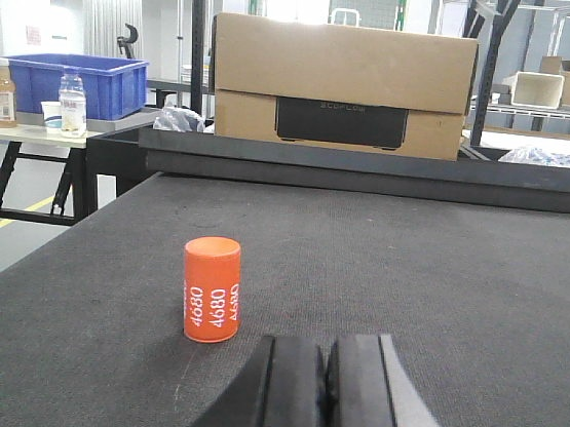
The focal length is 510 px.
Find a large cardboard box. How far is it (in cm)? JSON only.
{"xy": [344, 86], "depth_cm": 91.9}
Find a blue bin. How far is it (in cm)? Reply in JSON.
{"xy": [111, 92], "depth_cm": 154.5}
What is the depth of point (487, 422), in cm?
36.6
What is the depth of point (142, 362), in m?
0.392
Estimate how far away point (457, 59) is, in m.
0.910
